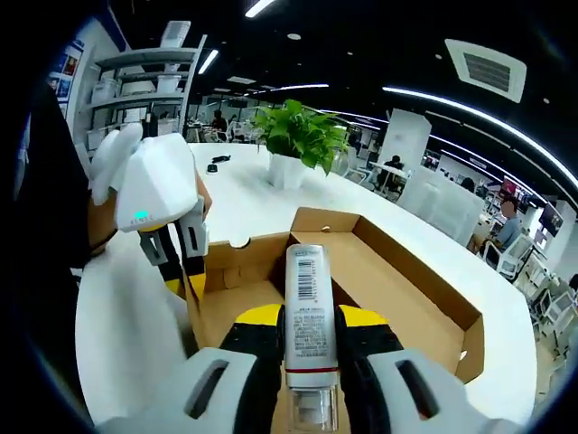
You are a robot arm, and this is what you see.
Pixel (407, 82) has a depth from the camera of 2.6 m.
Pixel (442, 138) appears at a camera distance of 4.0 m.
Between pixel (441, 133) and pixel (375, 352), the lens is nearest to pixel (375, 352).
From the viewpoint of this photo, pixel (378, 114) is 4.5 m away.
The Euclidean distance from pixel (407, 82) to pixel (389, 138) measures 2.3 m.
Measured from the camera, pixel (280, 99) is 4.9 m away.
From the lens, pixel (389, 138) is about 4.8 m away.
